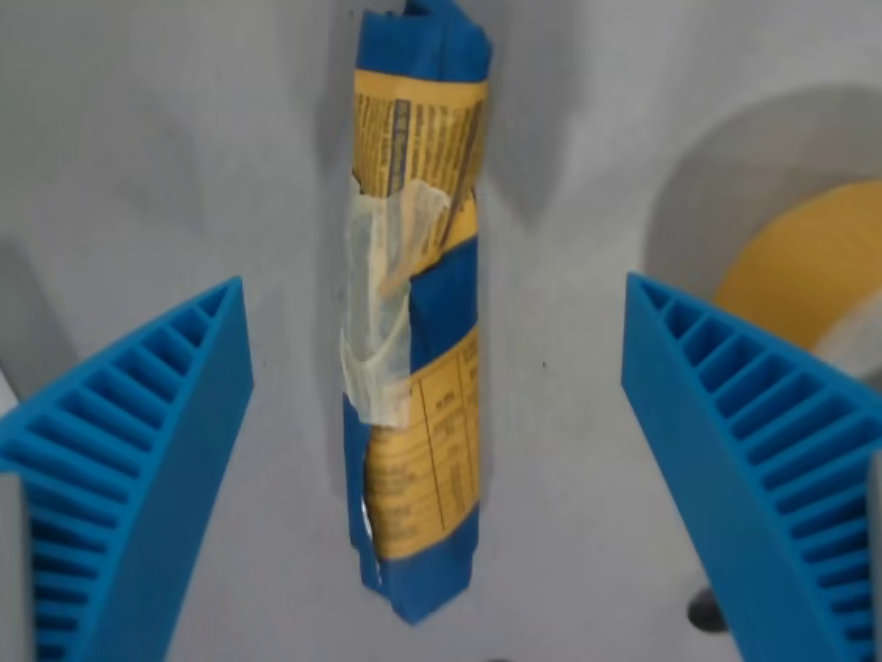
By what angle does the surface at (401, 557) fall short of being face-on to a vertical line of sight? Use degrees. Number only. 14
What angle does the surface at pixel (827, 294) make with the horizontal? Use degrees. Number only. 89
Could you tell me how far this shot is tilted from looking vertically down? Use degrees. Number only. 24
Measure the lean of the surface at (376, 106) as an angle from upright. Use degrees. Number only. 32
